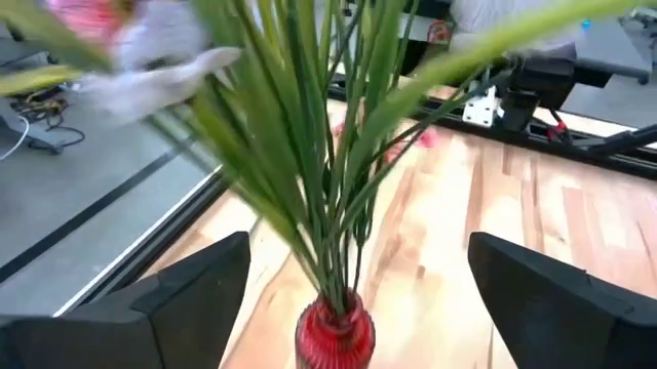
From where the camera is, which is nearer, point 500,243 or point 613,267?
point 500,243

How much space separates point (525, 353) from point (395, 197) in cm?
39.3

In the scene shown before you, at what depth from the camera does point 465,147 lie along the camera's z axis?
0.570 metres

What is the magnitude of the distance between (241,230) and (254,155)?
309 millimetres

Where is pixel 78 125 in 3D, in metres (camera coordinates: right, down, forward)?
(-1.552, -0.380, 2.019)

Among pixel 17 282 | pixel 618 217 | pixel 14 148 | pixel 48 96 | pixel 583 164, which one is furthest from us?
pixel 48 96

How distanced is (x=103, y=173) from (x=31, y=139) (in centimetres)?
53.8

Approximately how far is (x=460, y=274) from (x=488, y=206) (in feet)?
0.436

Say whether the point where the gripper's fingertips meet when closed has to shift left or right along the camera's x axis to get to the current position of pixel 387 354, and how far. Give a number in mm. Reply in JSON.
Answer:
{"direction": "right", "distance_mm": 43}

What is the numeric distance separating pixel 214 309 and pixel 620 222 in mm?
569

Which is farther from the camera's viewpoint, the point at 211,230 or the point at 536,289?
the point at 211,230

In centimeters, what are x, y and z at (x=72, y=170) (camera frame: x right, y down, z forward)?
(-135.8, -8.8, 172.5)

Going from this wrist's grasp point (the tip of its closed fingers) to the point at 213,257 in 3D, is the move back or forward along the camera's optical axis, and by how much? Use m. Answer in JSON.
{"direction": "back", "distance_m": 0.026}

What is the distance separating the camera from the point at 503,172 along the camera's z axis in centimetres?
52.5

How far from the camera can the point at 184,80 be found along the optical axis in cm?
9.0

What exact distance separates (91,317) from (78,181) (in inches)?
79.99

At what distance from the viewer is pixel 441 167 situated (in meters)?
0.526

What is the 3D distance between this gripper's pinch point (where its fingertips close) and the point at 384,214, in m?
0.342

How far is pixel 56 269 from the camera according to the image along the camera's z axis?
4.261 ft

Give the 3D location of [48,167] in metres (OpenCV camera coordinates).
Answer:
(-1.485, -0.104, 1.728)

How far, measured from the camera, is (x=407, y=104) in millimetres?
117

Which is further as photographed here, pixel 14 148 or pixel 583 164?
pixel 14 148

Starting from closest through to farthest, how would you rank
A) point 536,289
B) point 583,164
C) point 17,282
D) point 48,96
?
point 536,289
point 583,164
point 17,282
point 48,96

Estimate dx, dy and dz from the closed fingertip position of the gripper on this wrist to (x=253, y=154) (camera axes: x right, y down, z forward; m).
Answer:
(-0.039, -0.031, 0.011)

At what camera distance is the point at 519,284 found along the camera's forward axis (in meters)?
0.082

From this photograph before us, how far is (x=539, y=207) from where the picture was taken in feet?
1.539

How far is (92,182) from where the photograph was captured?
1.665 meters
